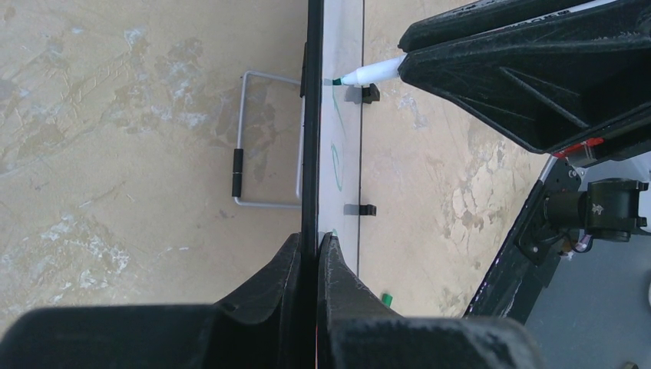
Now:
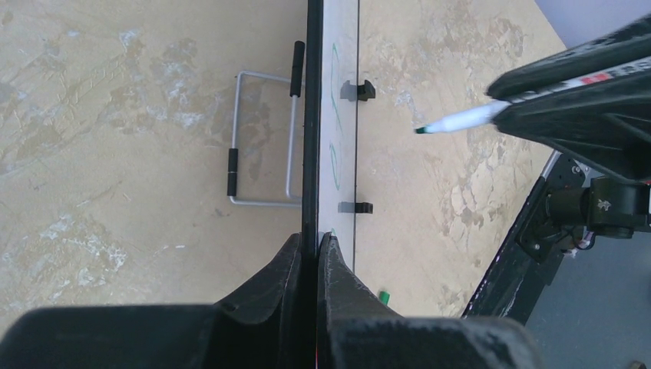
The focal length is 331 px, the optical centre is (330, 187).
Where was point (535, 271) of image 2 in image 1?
[533, 274]
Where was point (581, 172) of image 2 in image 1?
[577, 176]
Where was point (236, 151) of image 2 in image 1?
[241, 151]
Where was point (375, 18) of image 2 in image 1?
[379, 21]
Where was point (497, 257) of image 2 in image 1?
[496, 260]
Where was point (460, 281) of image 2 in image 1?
[460, 284]
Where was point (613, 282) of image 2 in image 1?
[607, 284]
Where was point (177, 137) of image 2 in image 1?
[182, 137]
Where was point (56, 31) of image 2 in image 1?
[60, 28]
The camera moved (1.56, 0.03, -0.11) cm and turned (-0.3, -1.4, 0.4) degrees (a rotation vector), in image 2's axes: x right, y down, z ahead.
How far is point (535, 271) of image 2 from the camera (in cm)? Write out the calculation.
Match in image 1: (533, 274)
Lens distortion: small
With the camera's turn undone = (533, 274) rotated by (0.3, 1.4, -0.4) degrees = (545, 272)
Shift in x = 545 − 535 = 10 px
Pixels from centre = 545 − 330 = 215 px
Depth = (focal length × move right − pixels from centre × move ahead) / shift = (331 × 1.56 − 215 × (-0.11)) / 10 = (516.36 − (-23.65)) / 10 = 540.01 / 10 = 54.0 cm
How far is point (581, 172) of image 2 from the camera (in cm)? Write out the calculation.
Match in image 1: (577, 176)
Lens distortion: small
With the camera's turn undone = (577, 176) rotated by (0.3, 1.4, -0.4) degrees = (590, 172)
Shift in x = 590 − 581 = 9 px, too small to triangulate
Depth by eye ≈ 59.6 cm
